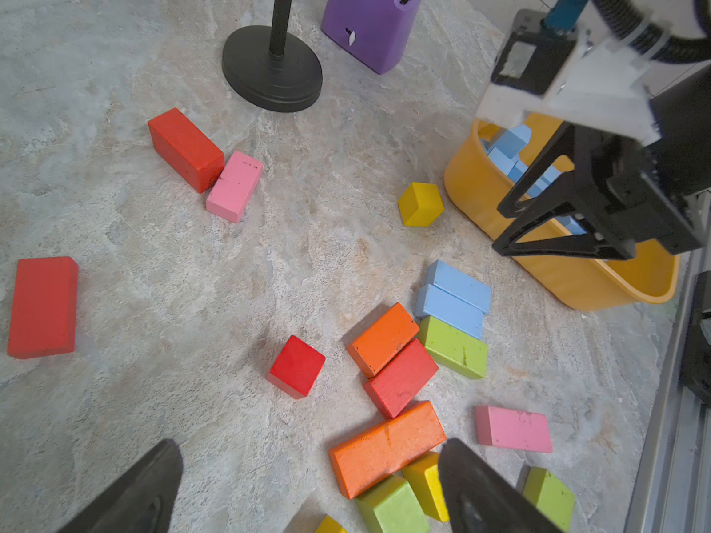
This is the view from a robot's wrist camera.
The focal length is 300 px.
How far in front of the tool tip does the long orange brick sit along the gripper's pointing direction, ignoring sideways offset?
0.073 m
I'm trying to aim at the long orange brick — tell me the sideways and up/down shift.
right 0.051 m / down 0.105 m
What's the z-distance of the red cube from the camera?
0.196 m
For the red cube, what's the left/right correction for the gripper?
left 0.010 m
